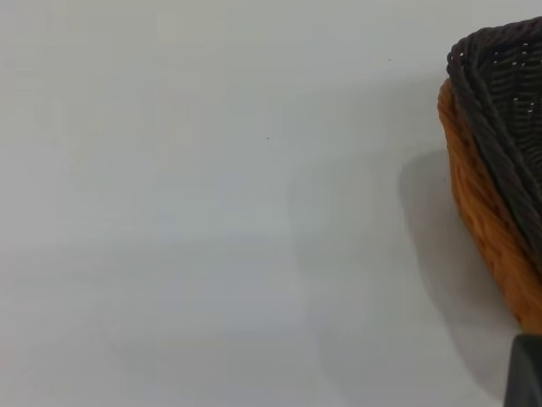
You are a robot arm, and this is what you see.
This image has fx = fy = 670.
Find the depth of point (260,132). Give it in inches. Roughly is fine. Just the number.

20

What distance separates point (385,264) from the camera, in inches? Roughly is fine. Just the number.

18

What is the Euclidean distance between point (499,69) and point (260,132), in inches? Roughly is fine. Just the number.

7

